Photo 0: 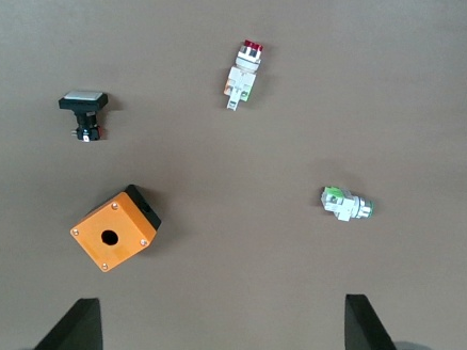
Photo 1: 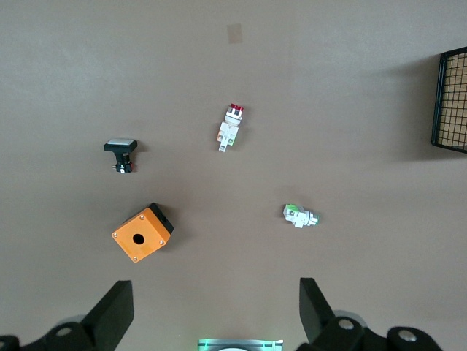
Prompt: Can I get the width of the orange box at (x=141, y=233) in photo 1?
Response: 0.095 m

